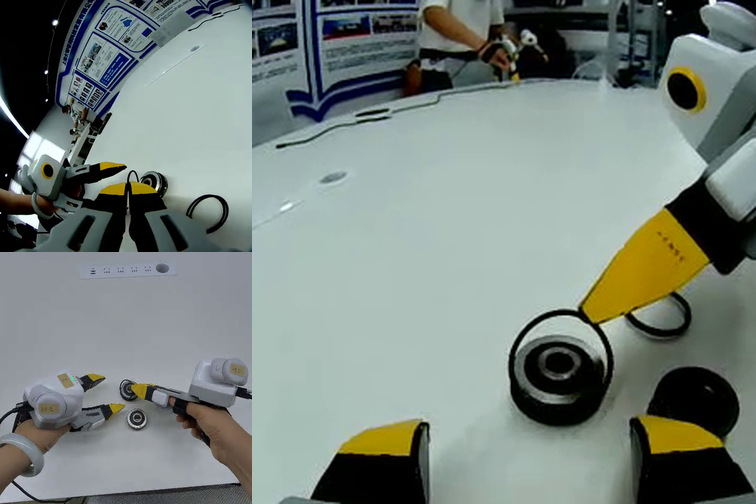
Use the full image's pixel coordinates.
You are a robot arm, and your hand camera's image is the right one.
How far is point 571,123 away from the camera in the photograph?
0.674 meters

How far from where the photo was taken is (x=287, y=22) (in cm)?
148.6

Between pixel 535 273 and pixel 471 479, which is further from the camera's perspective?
pixel 535 273

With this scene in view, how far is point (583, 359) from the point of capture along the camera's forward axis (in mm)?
153

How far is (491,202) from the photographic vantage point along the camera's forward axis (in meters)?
0.345

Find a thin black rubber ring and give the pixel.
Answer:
(561, 313)

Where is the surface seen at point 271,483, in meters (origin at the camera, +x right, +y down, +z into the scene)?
(-0.109, 0.104, 0.110)

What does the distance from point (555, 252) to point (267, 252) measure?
26.4 centimetres

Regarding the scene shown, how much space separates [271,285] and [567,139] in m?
0.479

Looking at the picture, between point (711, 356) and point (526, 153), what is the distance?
0.389 m

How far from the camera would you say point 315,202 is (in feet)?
1.229

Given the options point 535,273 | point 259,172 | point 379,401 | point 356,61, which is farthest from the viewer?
point 356,61

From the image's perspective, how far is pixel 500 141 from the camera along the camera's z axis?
0.554m

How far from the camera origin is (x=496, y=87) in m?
1.281

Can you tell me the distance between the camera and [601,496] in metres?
0.112

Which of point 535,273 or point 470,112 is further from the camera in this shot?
point 470,112

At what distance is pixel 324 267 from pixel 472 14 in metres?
1.569

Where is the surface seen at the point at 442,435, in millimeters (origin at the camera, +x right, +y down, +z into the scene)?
(-28, 81, 141)
